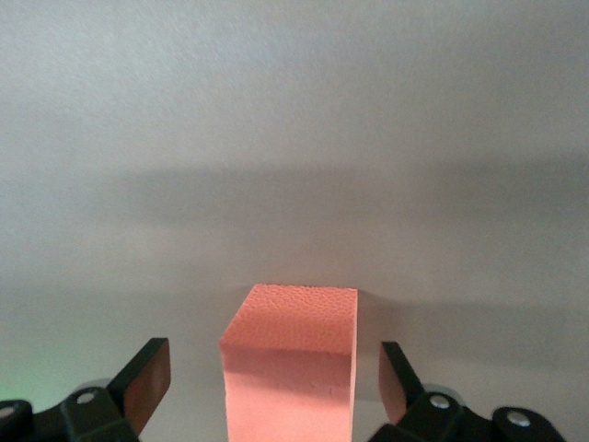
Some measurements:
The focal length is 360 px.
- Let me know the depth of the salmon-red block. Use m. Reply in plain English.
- Its depth is about 0.152m.
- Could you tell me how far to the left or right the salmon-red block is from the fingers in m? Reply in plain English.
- Just about 0.007m to the right.
